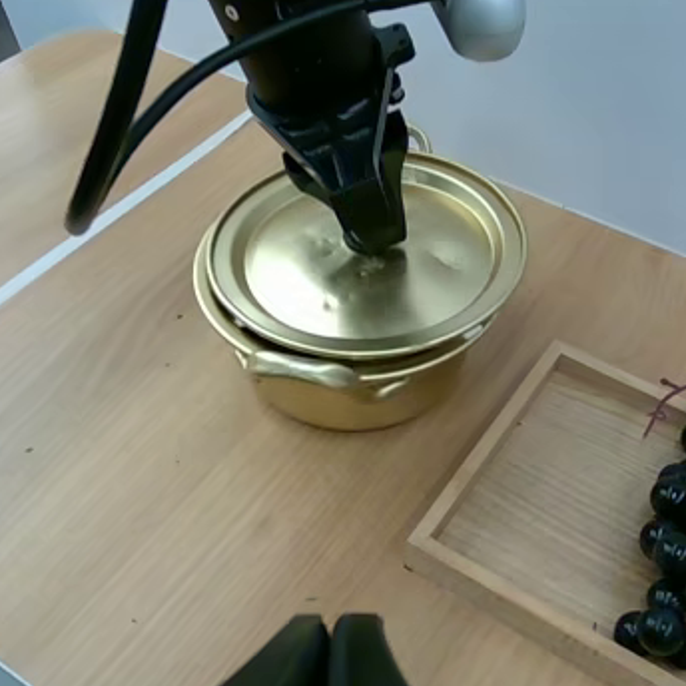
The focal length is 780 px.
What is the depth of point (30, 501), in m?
0.396
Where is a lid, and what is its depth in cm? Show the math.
Pixel: (286, 274)
Edges: (210, 285), (525, 237)
Apparent span = sqrt((525 - 210)^2 + (285 - 237)^2) = 319 px
True span: about 16.7 cm
Distance from the camera = focal length * true span / apparent span = 780 * 16.7 / 319 = 40.8 cm
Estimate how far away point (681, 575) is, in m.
0.334
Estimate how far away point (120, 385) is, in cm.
44.4
